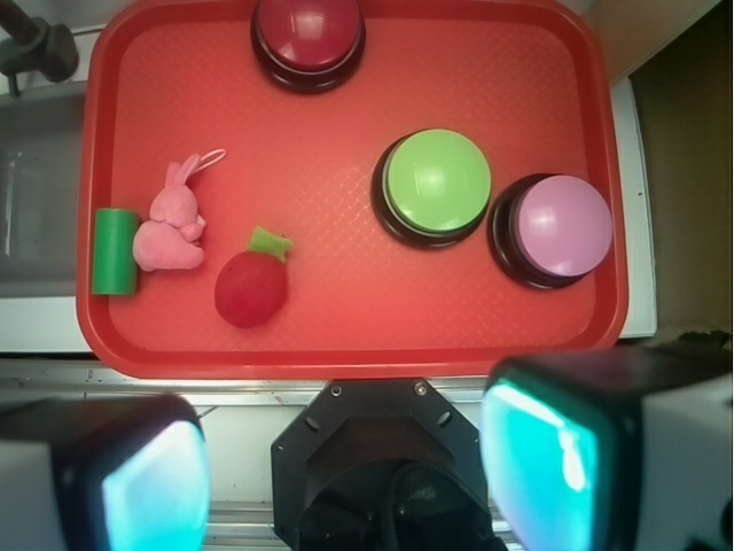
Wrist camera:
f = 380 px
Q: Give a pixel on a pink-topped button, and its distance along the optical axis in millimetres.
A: (x=560, y=225), 261mm
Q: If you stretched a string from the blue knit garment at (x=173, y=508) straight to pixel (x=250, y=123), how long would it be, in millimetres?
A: not visible
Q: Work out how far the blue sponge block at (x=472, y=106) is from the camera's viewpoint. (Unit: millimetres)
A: not in this picture
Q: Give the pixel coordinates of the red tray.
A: (x=345, y=334)
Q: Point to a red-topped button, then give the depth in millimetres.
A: (x=307, y=29), 257mm
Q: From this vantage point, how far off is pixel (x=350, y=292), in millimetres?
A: 285mm
